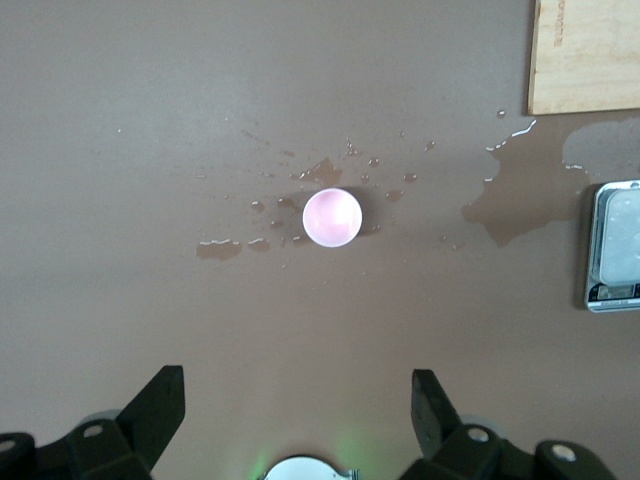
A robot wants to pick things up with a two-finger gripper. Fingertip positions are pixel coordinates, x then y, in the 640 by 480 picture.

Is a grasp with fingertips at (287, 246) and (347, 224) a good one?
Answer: No

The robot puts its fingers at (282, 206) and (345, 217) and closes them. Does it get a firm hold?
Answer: No

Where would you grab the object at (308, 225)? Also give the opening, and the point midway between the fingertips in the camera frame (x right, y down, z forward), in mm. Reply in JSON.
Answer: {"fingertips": [[300, 215], [363, 212]], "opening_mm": 90, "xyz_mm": [13, -43, 554]}

